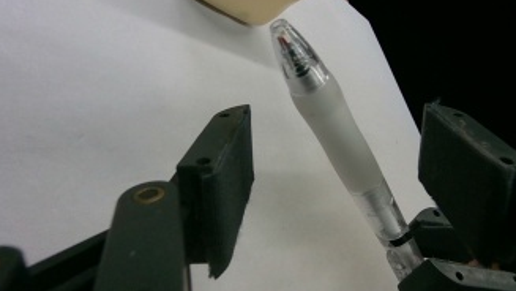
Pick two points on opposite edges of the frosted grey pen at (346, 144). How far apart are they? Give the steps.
Physical size ≈ 1.1 cm
Edge pixels: (327, 156), (362, 135)
Size in the image = √((362 - 327)² + (156 - 135)²) = 41 px
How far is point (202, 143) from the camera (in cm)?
8.0
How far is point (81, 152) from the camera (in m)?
0.127
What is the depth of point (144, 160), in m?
0.148
